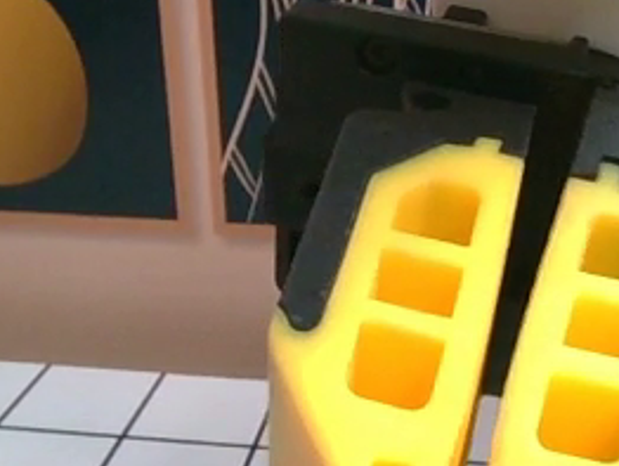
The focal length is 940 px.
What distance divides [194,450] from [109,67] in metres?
0.315

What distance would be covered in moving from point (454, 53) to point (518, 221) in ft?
0.099

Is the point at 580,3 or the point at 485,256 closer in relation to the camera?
the point at 485,256

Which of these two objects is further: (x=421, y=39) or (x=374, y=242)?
(x=421, y=39)

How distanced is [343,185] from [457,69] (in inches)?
1.24

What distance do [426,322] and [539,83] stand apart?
49 mm

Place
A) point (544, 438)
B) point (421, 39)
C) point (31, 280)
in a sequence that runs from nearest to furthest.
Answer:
point (544, 438) → point (421, 39) → point (31, 280)

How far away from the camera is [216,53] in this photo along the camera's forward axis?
0.754 m

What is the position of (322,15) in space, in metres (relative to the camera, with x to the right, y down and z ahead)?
(0.002, -0.034, 0.148)

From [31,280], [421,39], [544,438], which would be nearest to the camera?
[544,438]

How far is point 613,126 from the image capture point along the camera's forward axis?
0.129 metres

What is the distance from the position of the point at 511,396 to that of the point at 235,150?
0.686 m

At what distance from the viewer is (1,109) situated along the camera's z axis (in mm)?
813

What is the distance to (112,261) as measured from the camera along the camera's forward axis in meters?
0.840

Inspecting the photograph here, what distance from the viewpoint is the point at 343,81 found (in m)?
0.151

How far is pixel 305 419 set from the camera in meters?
0.107

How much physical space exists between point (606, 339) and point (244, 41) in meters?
0.657

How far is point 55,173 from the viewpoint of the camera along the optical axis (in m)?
0.823

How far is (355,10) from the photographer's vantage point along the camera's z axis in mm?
150

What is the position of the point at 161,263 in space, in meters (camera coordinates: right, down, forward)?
(-0.126, 0.027, 0.830)

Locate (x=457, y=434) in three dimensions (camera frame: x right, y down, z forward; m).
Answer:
(0.017, 0.023, 0.104)

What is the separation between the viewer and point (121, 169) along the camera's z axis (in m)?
0.809

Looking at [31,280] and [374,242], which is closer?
[374,242]
